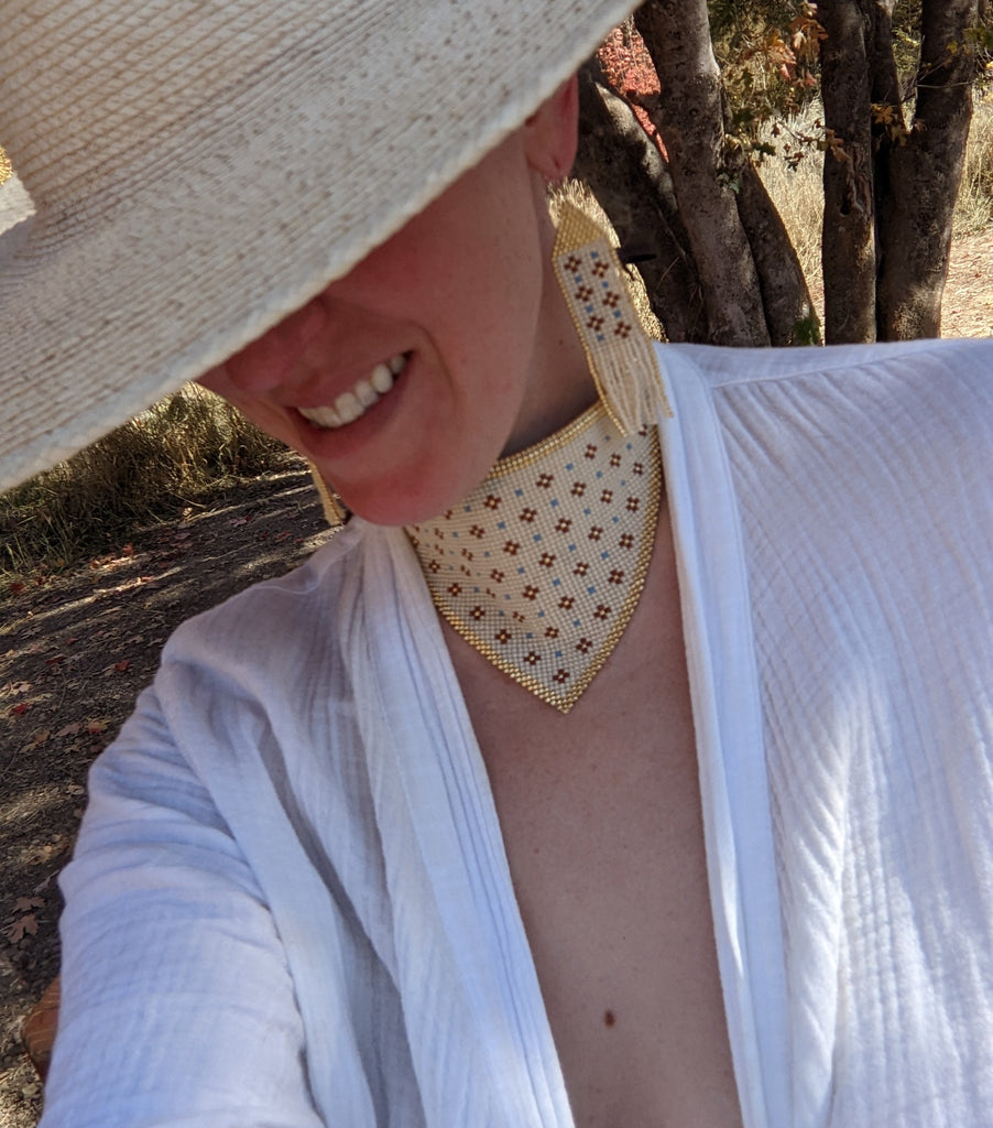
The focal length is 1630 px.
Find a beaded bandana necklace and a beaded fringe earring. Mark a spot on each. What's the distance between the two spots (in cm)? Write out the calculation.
Beaded bandana necklace: pixel (550, 555), depth ≈ 70.5 cm
Beaded fringe earring: pixel (607, 322), depth ≈ 70.9 cm
Difference in the image plane ≈ 10.5 cm
Depth difference = 70.9 - 70.5 = 0.4 cm
Distance = √(difference in the image plane² + depth difference²) = √(10.5² + 0.4²) = 10.5 cm
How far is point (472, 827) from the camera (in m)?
0.687
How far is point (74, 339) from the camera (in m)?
0.551
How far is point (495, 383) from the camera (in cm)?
63.2
